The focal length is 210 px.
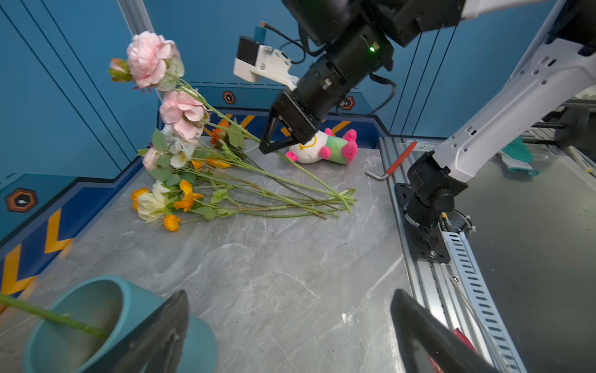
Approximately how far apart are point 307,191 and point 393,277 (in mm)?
260

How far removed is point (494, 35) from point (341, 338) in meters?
0.707

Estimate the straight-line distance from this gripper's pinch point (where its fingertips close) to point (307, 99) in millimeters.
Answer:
232

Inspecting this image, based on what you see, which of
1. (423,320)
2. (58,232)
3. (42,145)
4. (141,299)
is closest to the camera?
(423,320)

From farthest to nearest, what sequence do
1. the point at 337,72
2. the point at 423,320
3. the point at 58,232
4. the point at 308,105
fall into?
the point at 58,232
the point at 308,105
the point at 337,72
the point at 423,320

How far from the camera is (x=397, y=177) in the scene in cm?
57.7

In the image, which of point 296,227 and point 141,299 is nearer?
point 141,299

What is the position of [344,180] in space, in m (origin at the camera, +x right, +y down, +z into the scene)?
(0.148, -0.006, 0.575)

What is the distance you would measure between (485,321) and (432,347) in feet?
1.368

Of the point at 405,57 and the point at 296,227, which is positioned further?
the point at 405,57

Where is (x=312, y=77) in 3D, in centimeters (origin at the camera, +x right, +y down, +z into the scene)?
(2.7, -12.3, 26.2)

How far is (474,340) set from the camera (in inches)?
12.96

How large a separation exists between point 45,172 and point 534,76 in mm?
859

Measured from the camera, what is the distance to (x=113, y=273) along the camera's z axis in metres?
0.414

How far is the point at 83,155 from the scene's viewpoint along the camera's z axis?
503mm

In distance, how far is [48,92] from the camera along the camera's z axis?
42.9 centimetres

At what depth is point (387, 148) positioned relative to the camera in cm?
66.6

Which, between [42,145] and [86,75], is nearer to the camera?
[42,145]

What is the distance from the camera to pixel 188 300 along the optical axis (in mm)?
376

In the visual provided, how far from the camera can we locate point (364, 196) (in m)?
0.534

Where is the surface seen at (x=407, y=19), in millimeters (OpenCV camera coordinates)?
(113, -146, 201)

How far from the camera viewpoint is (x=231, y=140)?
2.085ft

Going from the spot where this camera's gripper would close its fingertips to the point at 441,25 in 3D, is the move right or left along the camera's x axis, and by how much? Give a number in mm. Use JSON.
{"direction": "right", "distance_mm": 149}

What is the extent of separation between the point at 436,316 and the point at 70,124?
825 mm

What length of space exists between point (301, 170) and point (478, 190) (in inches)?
18.18

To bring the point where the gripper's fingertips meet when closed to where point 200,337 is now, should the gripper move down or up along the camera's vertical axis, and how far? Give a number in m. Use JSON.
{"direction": "down", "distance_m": 0.139}

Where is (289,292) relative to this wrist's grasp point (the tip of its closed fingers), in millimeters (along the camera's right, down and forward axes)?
(-1, 137, 287)
